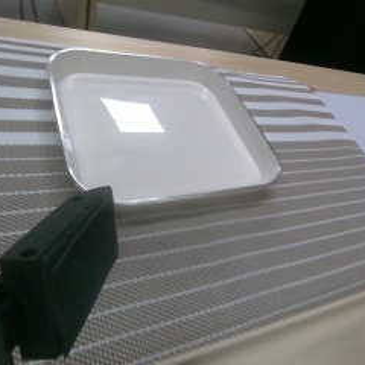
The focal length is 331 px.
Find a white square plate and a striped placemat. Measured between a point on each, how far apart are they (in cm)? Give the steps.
White square plate: pixel (155, 125), depth ≈ 25.8 cm
Striped placemat: pixel (213, 259), depth ≈ 19.8 cm
Offset in the image plane ≈ 10.2 cm
Depth offset = 25.8 - 19.8 = 6.0 cm
Total distance = √(offset in the image plane² + depth offset²) = √(10.2² + 6.0²) = 11.8 cm
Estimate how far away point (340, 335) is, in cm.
19.2
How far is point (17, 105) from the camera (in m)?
0.22
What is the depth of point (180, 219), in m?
0.21
